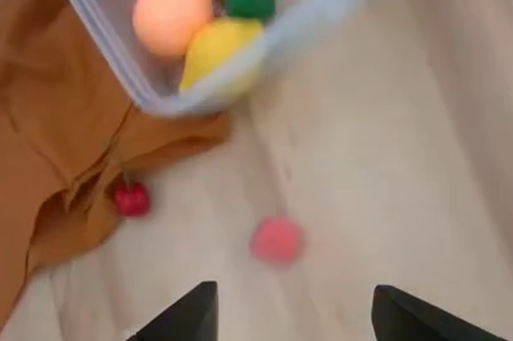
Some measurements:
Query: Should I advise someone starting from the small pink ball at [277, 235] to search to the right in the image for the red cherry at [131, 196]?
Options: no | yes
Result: no
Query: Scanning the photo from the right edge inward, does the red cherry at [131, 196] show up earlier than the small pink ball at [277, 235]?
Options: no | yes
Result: no
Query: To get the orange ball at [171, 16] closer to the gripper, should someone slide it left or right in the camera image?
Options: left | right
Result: right
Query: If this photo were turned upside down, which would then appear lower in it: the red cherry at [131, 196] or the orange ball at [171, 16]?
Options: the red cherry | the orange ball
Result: the orange ball
